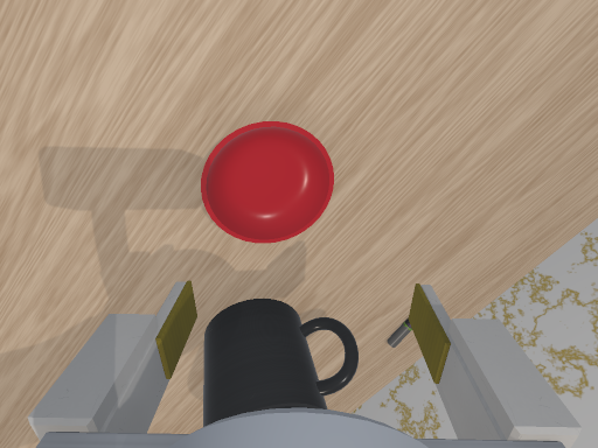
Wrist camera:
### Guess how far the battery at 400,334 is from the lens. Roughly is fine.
32 cm.

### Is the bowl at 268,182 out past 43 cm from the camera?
No.

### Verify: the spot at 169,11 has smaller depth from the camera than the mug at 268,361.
Yes.

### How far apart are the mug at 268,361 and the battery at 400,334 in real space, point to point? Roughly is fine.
16 cm.

